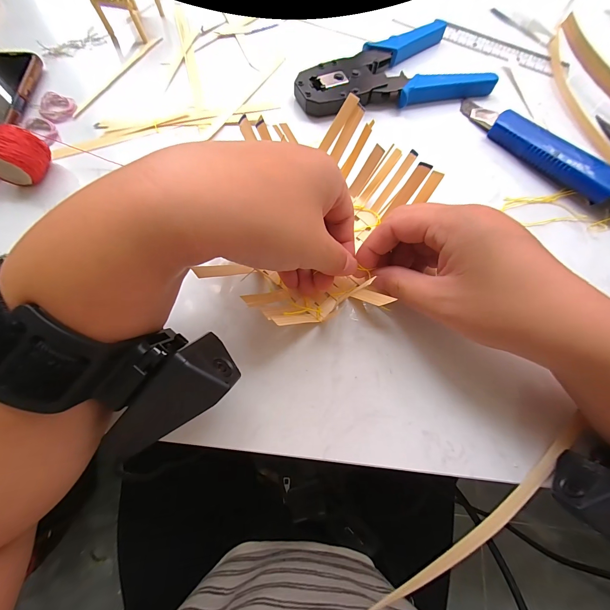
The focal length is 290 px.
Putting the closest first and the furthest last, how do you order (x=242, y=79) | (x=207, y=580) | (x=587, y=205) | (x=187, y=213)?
(x=187, y=213) < (x=587, y=205) < (x=242, y=79) < (x=207, y=580)

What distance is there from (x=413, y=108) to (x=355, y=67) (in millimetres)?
68

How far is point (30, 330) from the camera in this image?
0.099m

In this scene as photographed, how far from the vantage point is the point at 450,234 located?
0.150 metres

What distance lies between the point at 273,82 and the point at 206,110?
0.076 m

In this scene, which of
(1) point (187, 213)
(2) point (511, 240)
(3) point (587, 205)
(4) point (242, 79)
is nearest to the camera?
(1) point (187, 213)

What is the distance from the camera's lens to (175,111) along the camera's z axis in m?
0.268

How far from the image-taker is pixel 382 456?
0.178 meters

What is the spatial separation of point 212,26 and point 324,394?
1.295 feet

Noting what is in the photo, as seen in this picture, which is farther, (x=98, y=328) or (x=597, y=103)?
(x=597, y=103)

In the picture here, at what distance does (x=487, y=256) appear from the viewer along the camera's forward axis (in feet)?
0.457

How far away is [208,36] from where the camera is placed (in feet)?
0.996

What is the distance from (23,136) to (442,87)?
1.161 ft

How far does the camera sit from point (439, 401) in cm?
19.1

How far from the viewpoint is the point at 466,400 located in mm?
192

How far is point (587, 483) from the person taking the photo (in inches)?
6.00

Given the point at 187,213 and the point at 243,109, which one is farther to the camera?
the point at 243,109

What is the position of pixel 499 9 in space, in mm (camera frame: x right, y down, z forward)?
(236, -357, 347)

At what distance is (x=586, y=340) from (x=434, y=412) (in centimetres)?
9.1

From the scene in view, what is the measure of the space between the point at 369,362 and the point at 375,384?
15 mm

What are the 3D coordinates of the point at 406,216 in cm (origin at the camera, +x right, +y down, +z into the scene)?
(6.0, -5.3, 17.0)

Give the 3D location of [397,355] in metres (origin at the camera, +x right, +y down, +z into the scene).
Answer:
(0.064, 0.035, 0.199)

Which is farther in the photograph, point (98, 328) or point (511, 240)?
point (511, 240)
